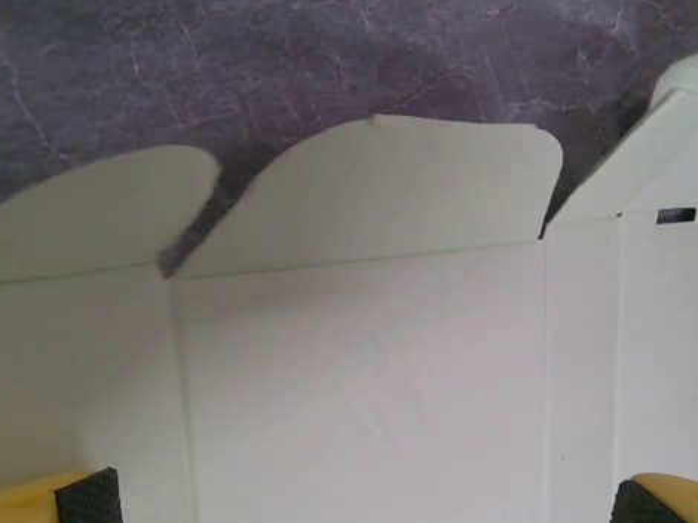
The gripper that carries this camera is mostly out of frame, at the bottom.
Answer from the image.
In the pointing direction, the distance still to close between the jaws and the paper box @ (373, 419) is 4.3 centimetres.
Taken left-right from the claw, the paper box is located 0.1 centimetres right.
